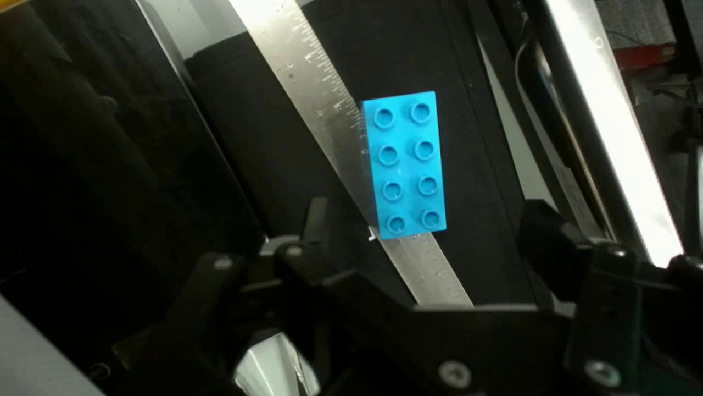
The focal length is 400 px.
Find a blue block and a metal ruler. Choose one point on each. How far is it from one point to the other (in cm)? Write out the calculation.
Blue block: pixel (399, 116), depth ≈ 17.4 cm
Metal ruler: pixel (274, 20), depth ≈ 18.3 cm
Offset in the image plane ≈ 7.2 cm
Depth offset = 18.3 − 17.4 = 0.9 cm
Total distance = √(offset in the image plane² + depth offset²) = √(7.2² + 0.9²) = 7.3 cm
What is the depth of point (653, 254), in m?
0.204
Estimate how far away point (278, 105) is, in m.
0.196
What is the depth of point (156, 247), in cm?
20.6
